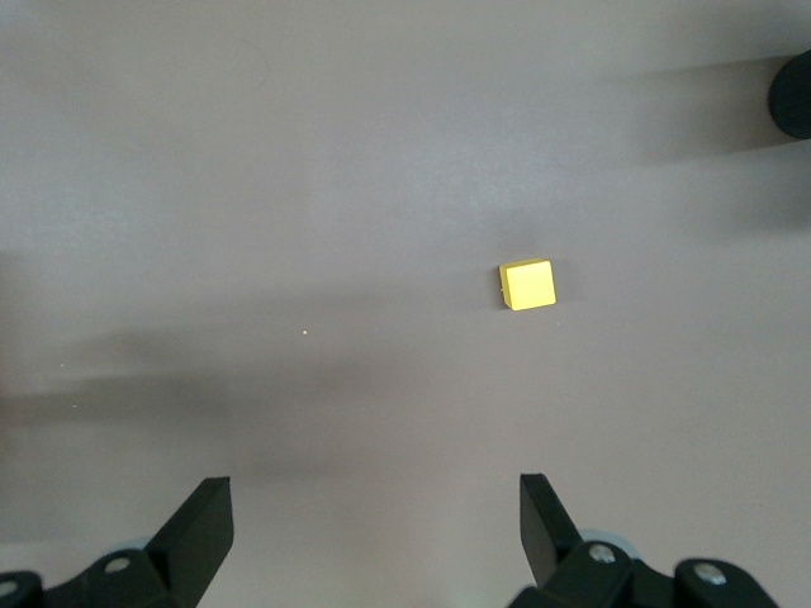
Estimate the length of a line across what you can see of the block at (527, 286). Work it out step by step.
True span: about 5.3 cm
Endpoints: (524, 261), (531, 307)
Span in pixels = sqrt((531 - 524)^2 + (307 - 261)^2) = 47 px
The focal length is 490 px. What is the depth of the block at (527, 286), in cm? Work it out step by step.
Distance = focal length * true span / span in pixels = 490 * 5.3 / 47 = 55.3 cm
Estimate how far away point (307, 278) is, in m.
0.598
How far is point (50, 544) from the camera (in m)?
0.658
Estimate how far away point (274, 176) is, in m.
0.578
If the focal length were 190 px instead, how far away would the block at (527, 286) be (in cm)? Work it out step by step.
Distance = focal length * true span / span in pixels = 190 * 5.3 / 47 = 21.4 cm
